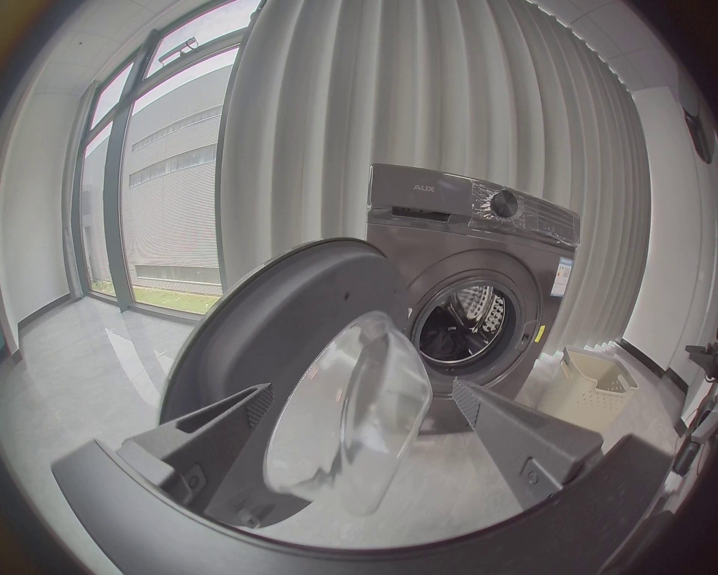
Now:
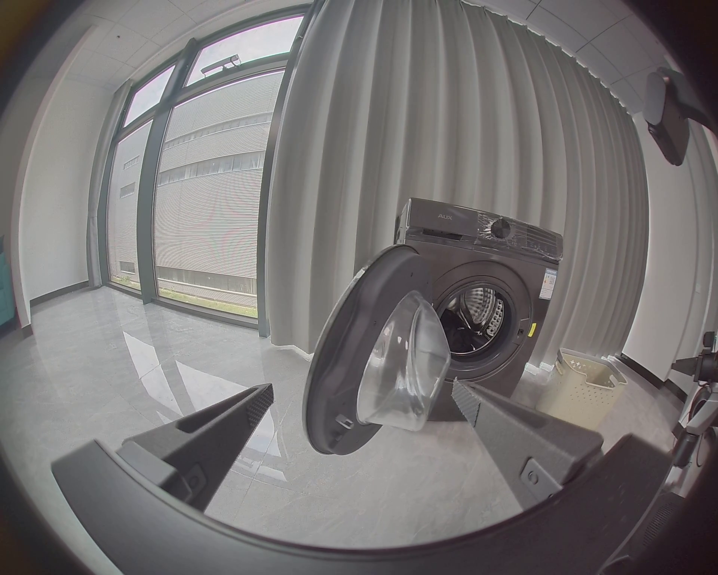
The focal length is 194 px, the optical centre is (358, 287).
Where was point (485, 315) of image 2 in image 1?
[481, 308]
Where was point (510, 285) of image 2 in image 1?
[516, 281]
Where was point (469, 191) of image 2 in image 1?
[459, 161]
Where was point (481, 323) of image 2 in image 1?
[476, 319]
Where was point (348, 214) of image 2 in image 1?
[311, 196]
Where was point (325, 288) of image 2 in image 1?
hidden
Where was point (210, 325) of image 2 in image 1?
[183, 331]
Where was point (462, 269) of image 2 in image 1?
[452, 262]
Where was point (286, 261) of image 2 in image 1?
[246, 257]
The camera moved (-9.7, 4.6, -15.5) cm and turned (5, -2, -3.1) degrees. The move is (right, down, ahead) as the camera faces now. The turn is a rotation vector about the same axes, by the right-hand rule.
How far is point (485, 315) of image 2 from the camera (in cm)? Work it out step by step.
Match in image 1: (481, 308)
Lens distortion: too large to triangulate
Depth ~ 85.3 cm
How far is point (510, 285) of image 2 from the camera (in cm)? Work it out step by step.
Match in image 1: (516, 281)
Lens distortion: too large to triangulate
Depth ~ 54.3 cm
